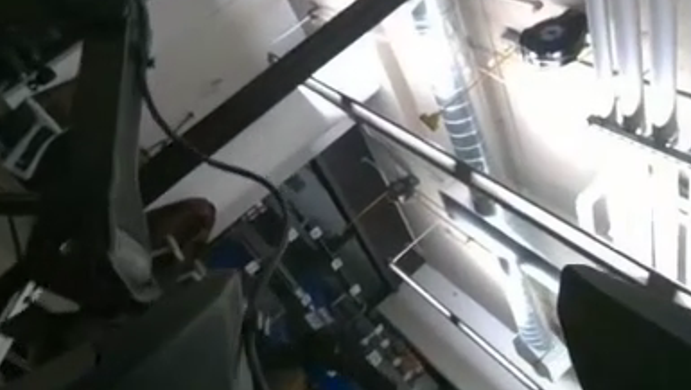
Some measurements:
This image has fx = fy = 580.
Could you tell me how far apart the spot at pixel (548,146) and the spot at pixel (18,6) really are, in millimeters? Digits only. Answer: 4072
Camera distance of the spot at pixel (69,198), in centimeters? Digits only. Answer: 37.2
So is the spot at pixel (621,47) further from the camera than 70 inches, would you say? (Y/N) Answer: Y
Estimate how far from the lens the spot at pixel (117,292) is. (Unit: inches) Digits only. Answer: 13.7
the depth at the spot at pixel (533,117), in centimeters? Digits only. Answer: 405.8
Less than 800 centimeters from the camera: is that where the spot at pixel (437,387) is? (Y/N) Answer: Y
